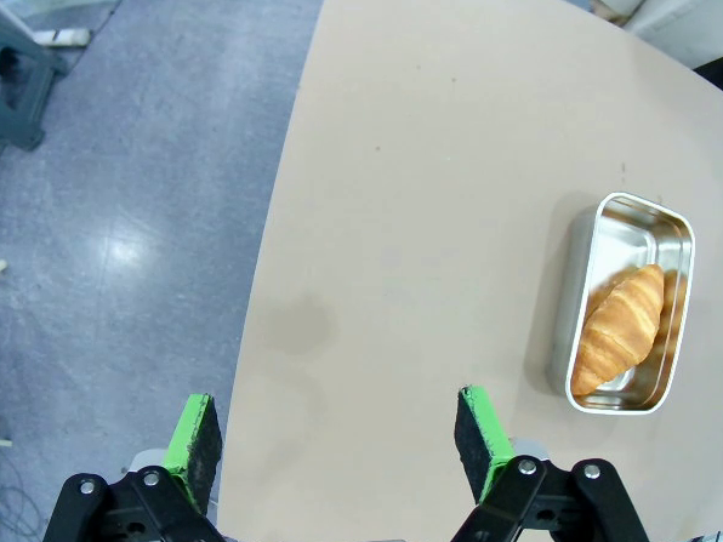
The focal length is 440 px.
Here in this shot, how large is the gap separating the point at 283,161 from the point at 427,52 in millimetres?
163

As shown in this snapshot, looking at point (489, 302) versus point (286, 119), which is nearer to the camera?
point (489, 302)

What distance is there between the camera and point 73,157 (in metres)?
1.155

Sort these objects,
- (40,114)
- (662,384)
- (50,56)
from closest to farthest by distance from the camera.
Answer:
(662,384)
(50,56)
(40,114)

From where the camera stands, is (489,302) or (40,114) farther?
(40,114)

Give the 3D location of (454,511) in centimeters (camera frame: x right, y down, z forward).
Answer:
(8.8, 22.7, 37.0)

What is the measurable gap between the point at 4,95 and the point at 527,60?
5.543 ft

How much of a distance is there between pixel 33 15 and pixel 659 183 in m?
1.887

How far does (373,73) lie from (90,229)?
1.152m

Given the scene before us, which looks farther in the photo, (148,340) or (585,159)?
(148,340)

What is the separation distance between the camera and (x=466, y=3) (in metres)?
0.364

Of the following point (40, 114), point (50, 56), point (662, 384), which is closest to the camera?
point (662, 384)

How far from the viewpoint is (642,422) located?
0.385m

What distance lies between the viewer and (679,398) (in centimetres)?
38.9

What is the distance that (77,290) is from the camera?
1.156 meters

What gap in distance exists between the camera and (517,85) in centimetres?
36.9

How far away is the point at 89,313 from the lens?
3.798 feet

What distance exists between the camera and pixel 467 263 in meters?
0.367

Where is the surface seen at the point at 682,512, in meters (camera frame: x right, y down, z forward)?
(0.412, 0.306, 0.395)

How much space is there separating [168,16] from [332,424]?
4.537 feet

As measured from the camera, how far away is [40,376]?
115.6 cm

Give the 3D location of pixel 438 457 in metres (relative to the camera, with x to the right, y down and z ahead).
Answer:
(0.069, 0.167, 0.368)

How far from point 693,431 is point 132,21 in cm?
171.1
